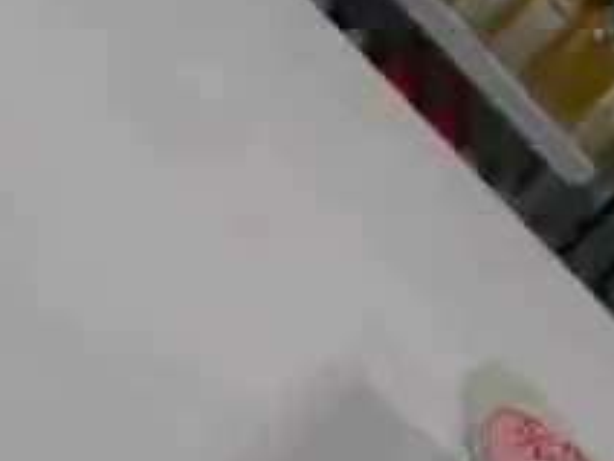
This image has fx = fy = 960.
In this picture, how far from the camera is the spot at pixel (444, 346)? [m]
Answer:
0.37
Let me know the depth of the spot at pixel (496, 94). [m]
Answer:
1.21
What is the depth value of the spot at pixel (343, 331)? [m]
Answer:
0.32
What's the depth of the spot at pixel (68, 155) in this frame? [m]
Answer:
0.28
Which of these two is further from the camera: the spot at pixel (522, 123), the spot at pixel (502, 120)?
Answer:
spot at pixel (502, 120)
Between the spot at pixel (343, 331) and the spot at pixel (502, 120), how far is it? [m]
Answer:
1.17
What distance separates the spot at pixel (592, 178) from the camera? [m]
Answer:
1.23
